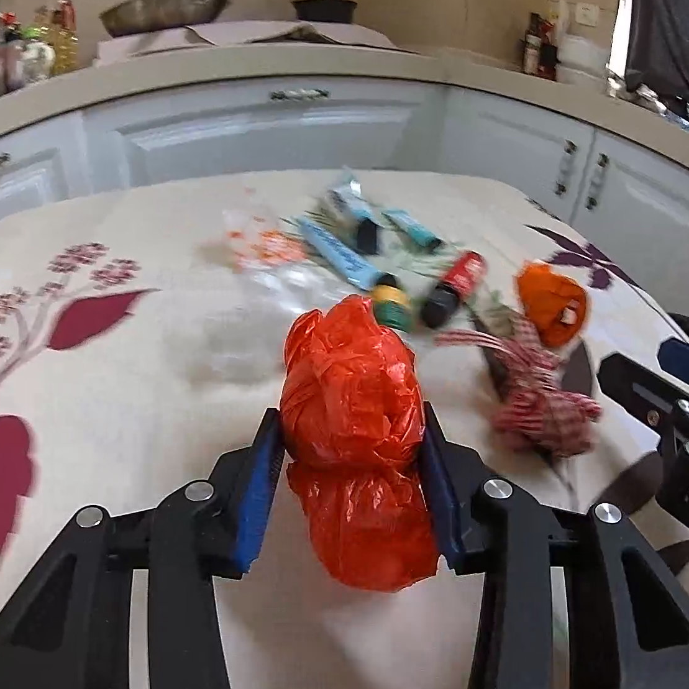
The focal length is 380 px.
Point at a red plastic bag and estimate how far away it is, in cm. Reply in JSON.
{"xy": [350, 404], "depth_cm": 9.3}
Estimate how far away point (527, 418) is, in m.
0.147
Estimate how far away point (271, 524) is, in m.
0.125
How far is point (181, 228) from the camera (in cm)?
31.3
